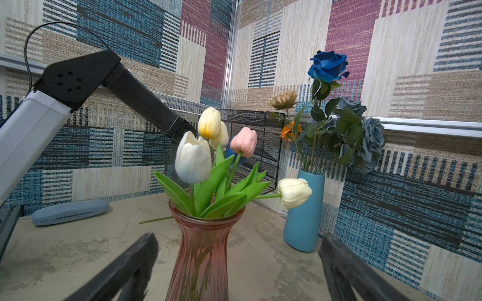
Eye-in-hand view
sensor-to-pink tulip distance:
243 millimeters
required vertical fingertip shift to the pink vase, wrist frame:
down: 132 millimeters
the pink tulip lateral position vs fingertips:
right: 10 millimeters
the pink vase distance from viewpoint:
206 millimeters
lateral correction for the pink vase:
left: 45 millimeters
